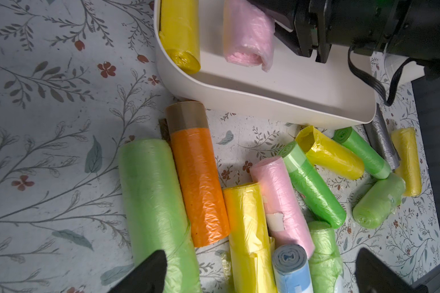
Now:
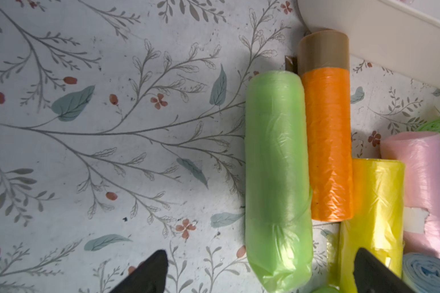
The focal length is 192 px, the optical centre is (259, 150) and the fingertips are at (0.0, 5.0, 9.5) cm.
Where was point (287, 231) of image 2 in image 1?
[167, 266]
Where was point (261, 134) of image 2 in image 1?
[132, 193]
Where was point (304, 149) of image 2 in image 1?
[177, 194]
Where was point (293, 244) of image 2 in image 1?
[173, 275]
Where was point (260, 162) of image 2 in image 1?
[135, 216]
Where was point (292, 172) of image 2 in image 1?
[164, 217]
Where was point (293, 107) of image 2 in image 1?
[160, 166]
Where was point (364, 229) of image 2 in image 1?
[240, 241]
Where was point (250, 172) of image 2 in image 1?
[130, 226]
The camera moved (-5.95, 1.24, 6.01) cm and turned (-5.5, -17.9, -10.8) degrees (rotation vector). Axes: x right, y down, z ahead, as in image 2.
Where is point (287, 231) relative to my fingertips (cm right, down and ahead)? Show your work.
Same point in image 1: (167, 266)
Lens distortion: small
Without the rotation = (167, 266) rotated by (5.5, 17.9, 10.8) degrees = (220, 221)
Parallax in x = 220 - 287 = -67 px
Pixels from centre = 220 - 259 = -39 px
Depth = (focal length * move right - pixels from centre * move ahead) / parallax = (192 * (-5.95) - (-39) * 6.01) / (-67) = (-1142.4 - (-234.39)) / (-67) = -908.01 / (-67) = 13.6 cm
Right of the camera ~ 2.0 cm
Down from the camera ~ 5.4 cm
Offset = (right, down, depth) - fingertips = (2.0, 5.4, 13.6) - (0.0, 5.0, 9.5) = (2.0, 0.4, 4.1) cm
Between the fingers? no
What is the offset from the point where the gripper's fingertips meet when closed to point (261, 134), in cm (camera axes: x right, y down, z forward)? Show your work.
Same point in image 1: (132, 193)
Lens distortion: small
Without the rotation = (132, 193) rotated by (5.5, 17.9, 10.8) degrees = (203, 154)
Parallax in x = 203 - 261 = -58 px
Pixels from centre = 203 - 259 = -56 px
Depth = (focal length * move right - pixels from centre * move ahead) / parallax = (192 * (-5.95) - (-56) * 6.01) / (-58) = (-1142.4 - (-336.56)) / (-58) = -805.84 / (-58) = 13.9 cm
Right of the camera = (x - centre x) * depth / focal length = (261 - 259) * 13.9 / 192 = 0.1 cm
Down from the camera = (y - centre y) * depth / focal length = (134 - 150) * 13.9 / 192 = -1.2 cm
Offset = (right, down, depth) - fingertips = (0.1, -1.2, 13.9) - (0.0, 5.0, 9.5) = (0.1, -6.2, 4.4) cm
Between the fingers? no
